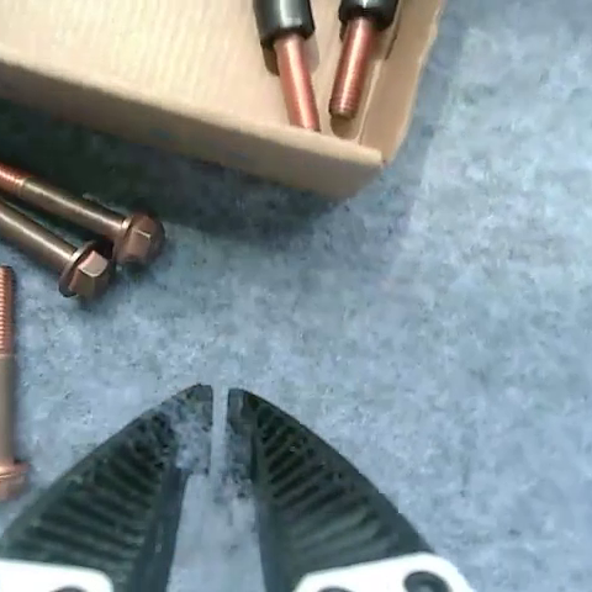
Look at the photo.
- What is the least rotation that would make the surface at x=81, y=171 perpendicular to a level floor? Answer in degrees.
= 90
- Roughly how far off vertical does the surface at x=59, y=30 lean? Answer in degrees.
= 90
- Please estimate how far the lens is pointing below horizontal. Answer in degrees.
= 85
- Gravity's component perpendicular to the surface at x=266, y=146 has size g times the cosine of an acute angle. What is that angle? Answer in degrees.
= 89
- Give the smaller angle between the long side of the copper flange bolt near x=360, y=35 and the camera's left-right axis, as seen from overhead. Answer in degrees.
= 78
